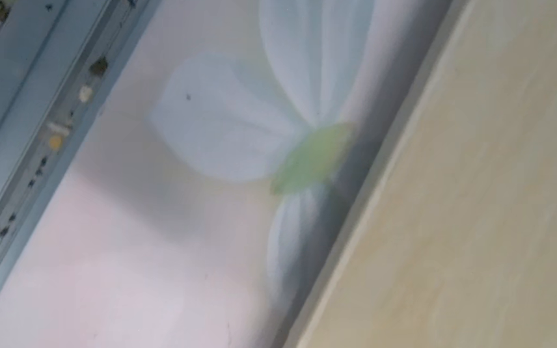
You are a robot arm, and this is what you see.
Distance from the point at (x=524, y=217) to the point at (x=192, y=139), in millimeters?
~115 millimeters

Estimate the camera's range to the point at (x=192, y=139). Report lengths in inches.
I'd estimate 5.5 inches.

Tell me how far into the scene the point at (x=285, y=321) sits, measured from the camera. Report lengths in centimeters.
Maybe 14.9 centimeters.

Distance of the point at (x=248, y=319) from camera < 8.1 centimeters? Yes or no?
no

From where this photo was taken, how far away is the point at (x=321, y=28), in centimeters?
Maybe 15.1 centimeters.

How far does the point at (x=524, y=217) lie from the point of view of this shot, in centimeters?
Roughly 16.0 centimeters from the viewpoint.

